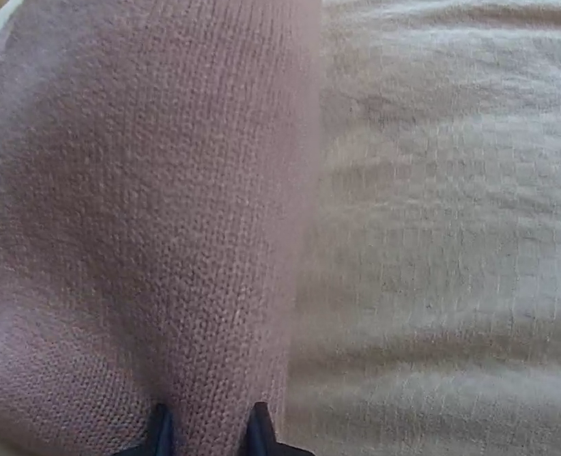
**Question:** What depth does the camera see the point at (368,337) at?
**Answer:** 11.7 cm

**Question:** In this image, is the point at (418,226) over 5 cm away from the camera? True or false?
**Answer:** true

**Question:** Do you think the point at (502,218) or the point at (497,426) is closer to the camera?
**Answer:** the point at (497,426)

**Question:** When you look at this photo, can you tell me which of the two, the point at (144,201) or the point at (378,93), is positioned farther away from the camera that took it?
**Answer:** the point at (378,93)

**Question:** please estimate depth for the point at (223,390)
**Answer:** 10.0 cm

**Question:** From the point at (497,426), how far is the point at (368,337)?
**Answer:** 4.6 cm

